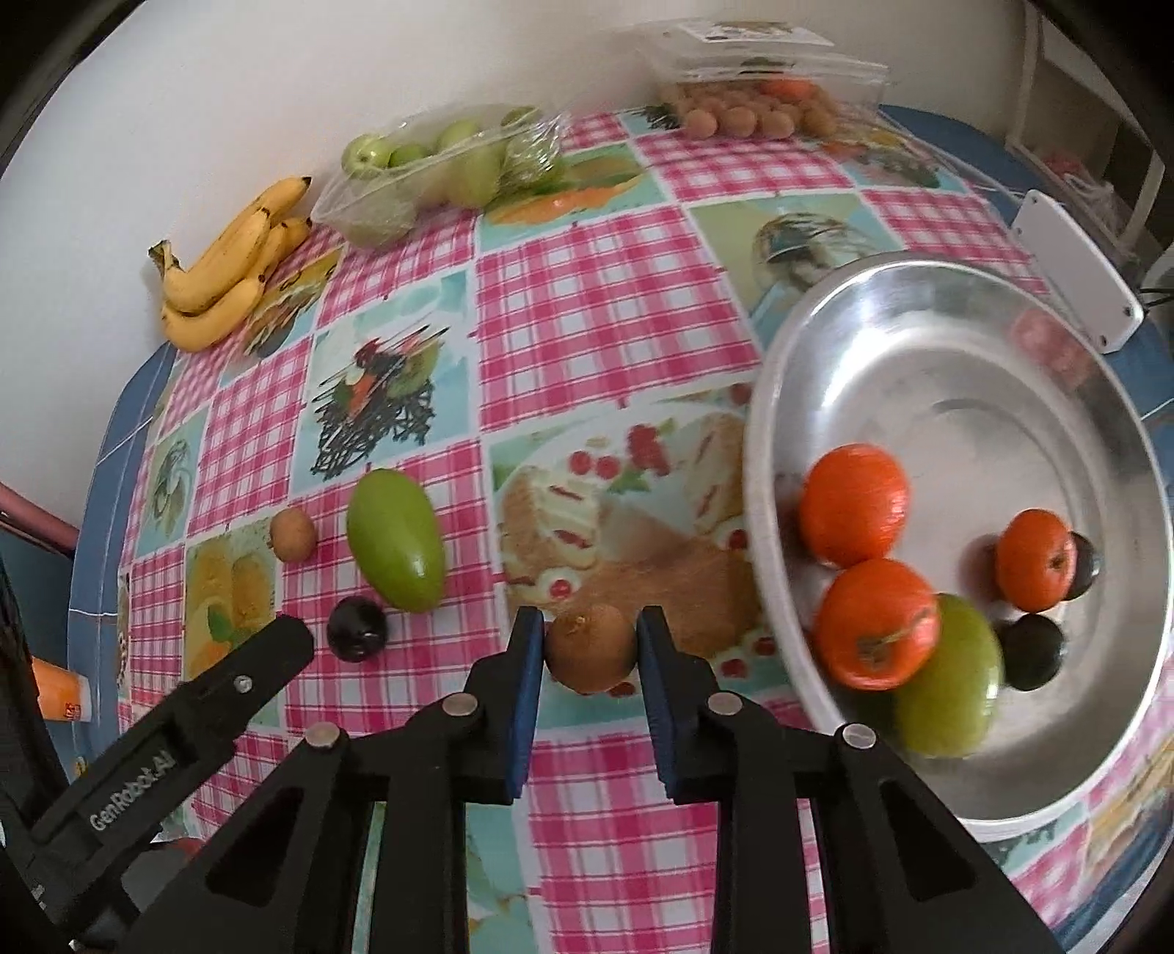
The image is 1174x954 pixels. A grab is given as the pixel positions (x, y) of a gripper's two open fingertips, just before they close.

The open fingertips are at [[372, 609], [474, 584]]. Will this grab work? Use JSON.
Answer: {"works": false, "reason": "blocked"}

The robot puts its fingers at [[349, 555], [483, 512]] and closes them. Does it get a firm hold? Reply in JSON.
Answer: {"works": true}

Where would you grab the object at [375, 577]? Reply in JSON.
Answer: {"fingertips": [[344, 561], [493, 519]]}

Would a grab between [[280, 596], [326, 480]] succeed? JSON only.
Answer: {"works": true}

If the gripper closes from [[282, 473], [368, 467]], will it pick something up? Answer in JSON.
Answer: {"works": false, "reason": "misses"}

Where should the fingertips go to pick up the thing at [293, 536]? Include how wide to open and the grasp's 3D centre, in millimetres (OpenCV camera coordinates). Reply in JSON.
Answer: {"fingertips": [[276, 586], [334, 492]], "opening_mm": 57, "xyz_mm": [-134, 17, 184]}

